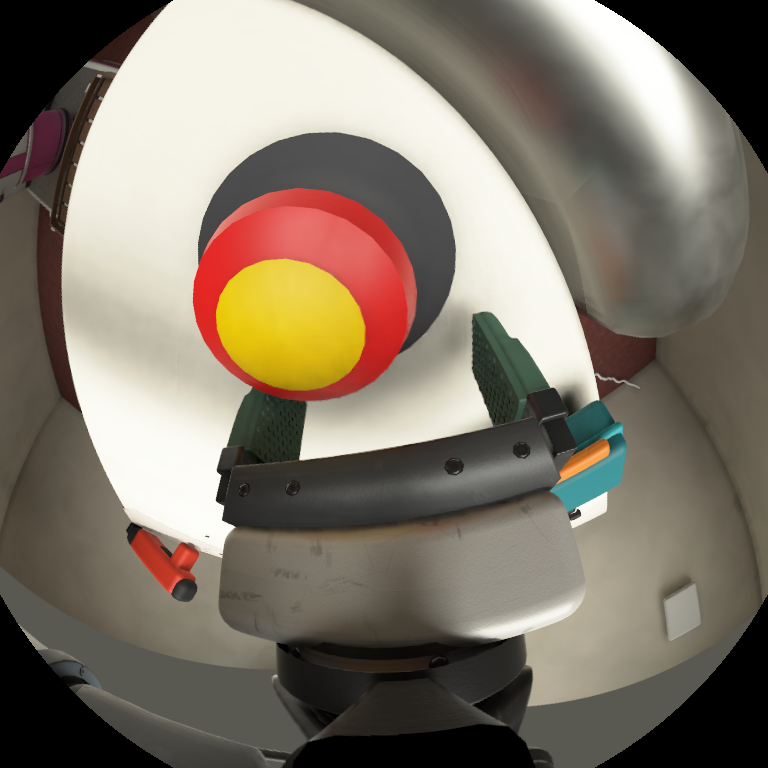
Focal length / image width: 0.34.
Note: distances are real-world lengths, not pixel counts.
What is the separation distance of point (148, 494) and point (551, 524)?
71.3 centimetres

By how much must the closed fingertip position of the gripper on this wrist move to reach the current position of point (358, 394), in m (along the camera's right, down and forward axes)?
(-0.015, 0.017, 0.048)

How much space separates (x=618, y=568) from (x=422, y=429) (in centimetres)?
166.8

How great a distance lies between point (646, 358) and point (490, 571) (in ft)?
6.58

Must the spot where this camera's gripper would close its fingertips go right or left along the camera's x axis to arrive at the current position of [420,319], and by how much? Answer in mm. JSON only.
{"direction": "right", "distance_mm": 19}

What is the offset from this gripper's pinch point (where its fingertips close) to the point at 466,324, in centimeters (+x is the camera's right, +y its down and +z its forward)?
(4.9, -2.4, 1.1)

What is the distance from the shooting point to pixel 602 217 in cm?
8.4

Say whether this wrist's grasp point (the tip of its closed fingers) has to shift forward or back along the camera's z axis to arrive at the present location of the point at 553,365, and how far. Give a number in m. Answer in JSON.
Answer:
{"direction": "forward", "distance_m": 0.035}

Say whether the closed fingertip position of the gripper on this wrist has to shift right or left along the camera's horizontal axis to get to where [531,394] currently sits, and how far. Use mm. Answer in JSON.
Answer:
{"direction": "right", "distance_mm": 49}

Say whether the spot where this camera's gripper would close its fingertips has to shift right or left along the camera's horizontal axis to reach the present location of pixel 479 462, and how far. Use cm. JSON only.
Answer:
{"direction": "right", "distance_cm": 2.6}

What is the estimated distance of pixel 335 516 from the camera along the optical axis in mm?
58

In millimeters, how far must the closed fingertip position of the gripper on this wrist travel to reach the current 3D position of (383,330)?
58

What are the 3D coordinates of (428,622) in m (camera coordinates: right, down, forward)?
(0.009, 0.047, 0.037)

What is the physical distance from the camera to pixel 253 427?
0.310 ft

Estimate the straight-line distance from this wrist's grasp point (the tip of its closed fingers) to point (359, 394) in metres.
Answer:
0.05

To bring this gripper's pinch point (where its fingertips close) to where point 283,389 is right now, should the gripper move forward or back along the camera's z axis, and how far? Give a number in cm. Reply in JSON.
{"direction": "back", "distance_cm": 4.4}

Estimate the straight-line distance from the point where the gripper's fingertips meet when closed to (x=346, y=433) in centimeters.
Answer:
9.9

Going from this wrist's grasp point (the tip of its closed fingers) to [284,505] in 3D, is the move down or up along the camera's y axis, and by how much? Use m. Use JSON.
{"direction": "down", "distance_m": 0.043}

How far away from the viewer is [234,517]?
0.06m

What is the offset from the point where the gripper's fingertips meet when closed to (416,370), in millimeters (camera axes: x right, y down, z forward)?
(23, 2, 34)
